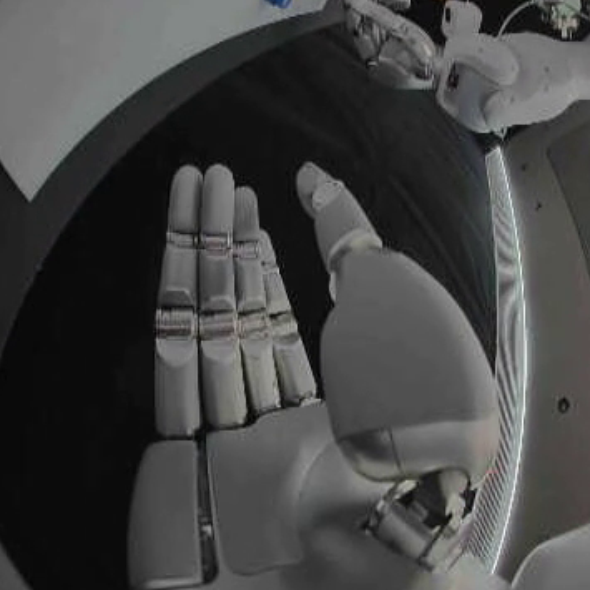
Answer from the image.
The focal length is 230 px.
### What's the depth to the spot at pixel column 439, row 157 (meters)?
Approx. 1.233 m.

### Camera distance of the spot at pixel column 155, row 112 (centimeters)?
Approx. 16.1 cm.

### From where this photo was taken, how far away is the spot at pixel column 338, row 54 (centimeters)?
Approx. 99.1 cm.

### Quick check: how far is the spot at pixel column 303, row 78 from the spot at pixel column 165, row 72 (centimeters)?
Approx. 98.6 cm.

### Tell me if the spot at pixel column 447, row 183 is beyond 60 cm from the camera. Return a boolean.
True

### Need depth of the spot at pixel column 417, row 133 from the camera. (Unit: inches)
Approx. 46.1 in.

